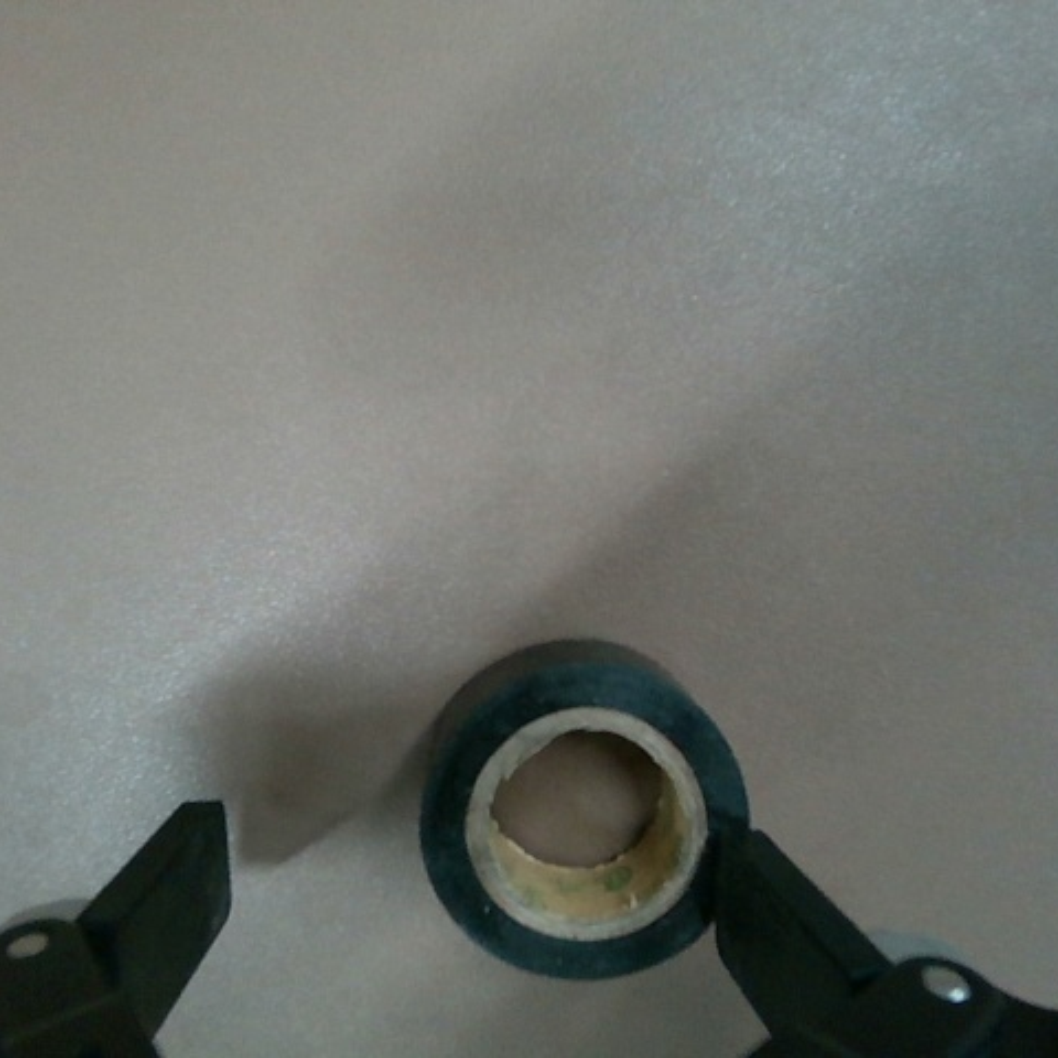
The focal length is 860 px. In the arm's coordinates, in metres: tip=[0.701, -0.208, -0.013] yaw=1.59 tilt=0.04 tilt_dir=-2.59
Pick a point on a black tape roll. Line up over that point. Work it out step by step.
Black tape roll: at (605, 920)
Spot straight below the gripper: (477, 861)
Gap right in the picture ≈ 0.023 m
Gap up in the picture ≈ 0.003 m
Picture right, in the arm's axes = (cos(yaw), sin(yaw)) = (cos(1.59), sin(1.59)) = (-0.019, 1.000)
Picture up, in the arm's axes = (-sin(yaw), cos(yaw)) = (-1.000, -0.019)
Move = gap right × picture right + gap up × picture up = 0.023 × (-0.019, 1.000) + 0.003 × (-1.000, -0.019) = (-0.003, 0.023) m
Target = tip + move = (0.701, -0.208) + (-0.003, 0.023) = (0.698, -0.185) m
Distance to move = √((-0.003)² + 0.023²) = 0.023 m
Lined up before moving (within 0.02 m)? 0.023 ≥ 0.02, so no
